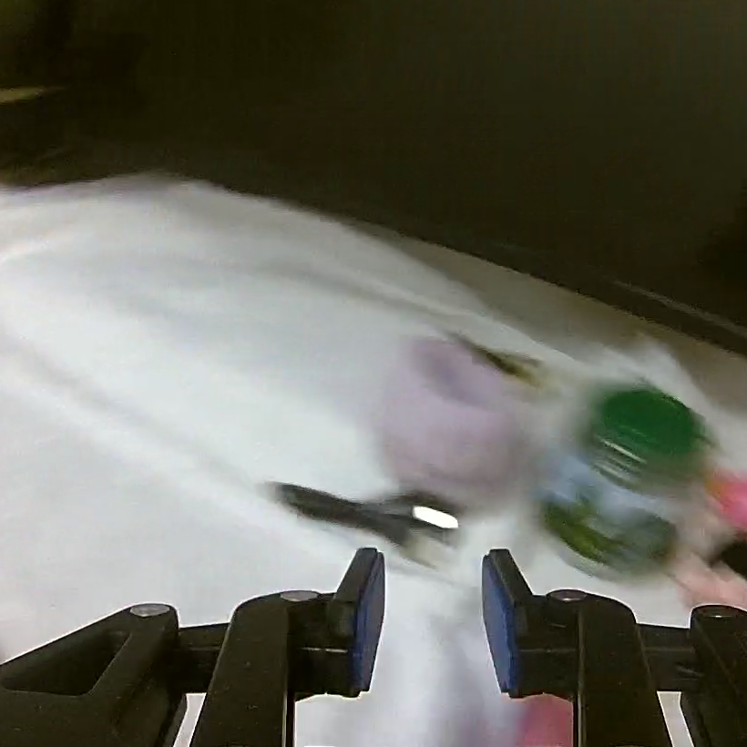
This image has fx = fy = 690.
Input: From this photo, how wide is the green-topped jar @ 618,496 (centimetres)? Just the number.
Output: 7.2
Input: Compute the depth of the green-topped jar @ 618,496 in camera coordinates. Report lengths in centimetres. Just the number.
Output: 31.7
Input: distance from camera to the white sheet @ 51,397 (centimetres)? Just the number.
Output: 38.3
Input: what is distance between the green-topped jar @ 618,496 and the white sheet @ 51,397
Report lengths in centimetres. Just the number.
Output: 33.7
